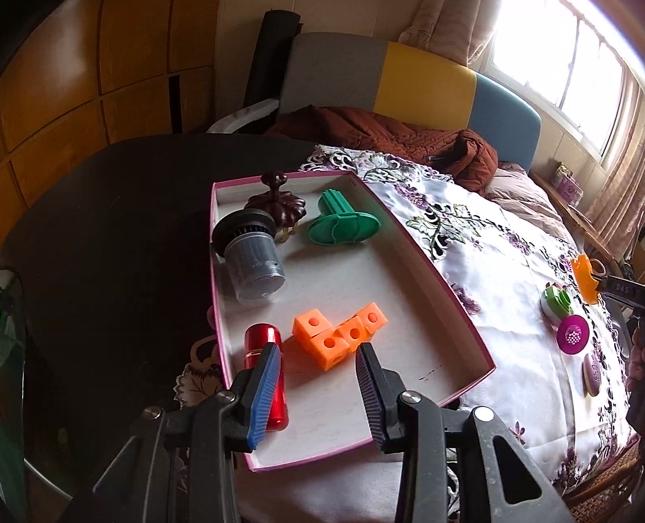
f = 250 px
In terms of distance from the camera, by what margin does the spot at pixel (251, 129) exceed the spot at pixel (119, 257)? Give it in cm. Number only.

61.7

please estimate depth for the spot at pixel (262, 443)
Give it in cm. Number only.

12.5

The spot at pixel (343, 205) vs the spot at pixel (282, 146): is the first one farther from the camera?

no

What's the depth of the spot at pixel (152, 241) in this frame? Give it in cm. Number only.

23.9

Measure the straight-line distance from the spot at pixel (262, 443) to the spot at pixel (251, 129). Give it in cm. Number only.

96.7

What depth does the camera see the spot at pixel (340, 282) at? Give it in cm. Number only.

22.8

